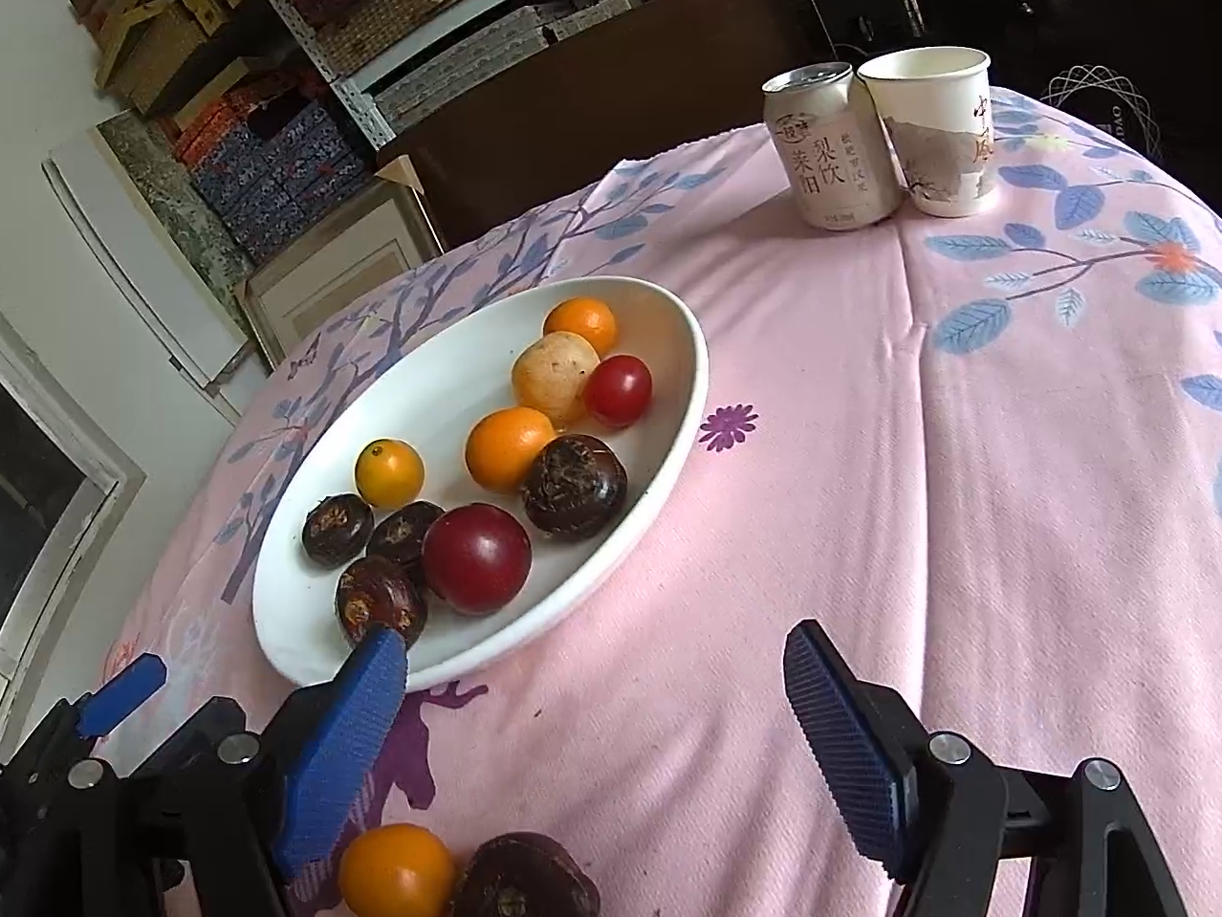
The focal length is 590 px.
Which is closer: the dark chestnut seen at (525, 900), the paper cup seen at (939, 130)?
It's the dark chestnut.
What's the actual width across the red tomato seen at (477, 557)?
Just about 42 millimeters.
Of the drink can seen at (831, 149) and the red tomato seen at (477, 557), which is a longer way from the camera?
I think the drink can.
